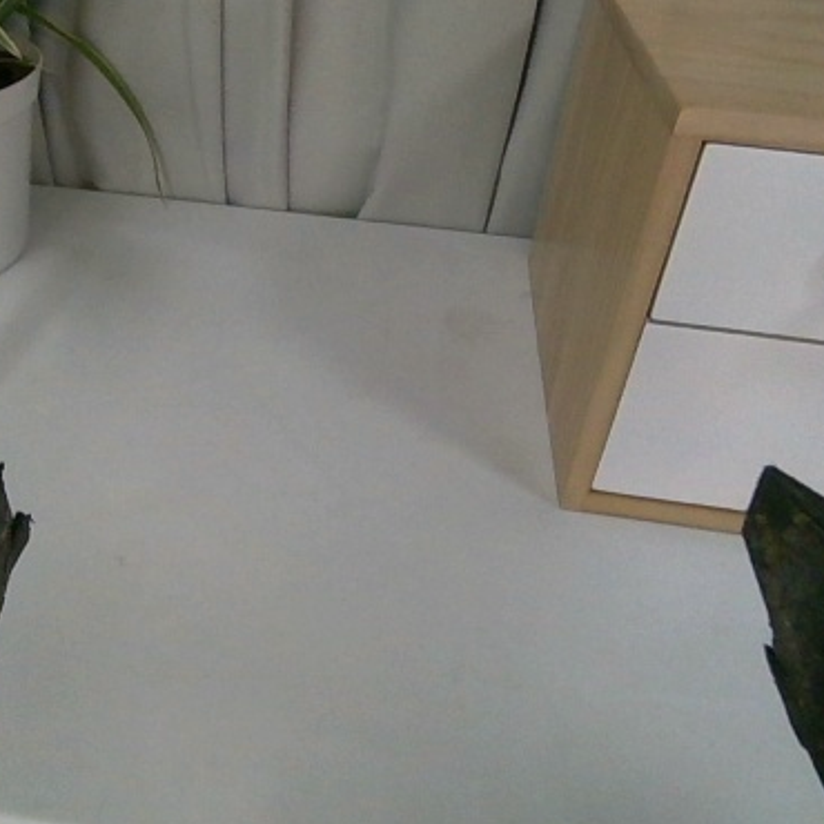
you're the gripper. is the drawer at (778, 241) less than 13 cm from your fingertips?
[A] Yes [B] No
Answer: [B] No
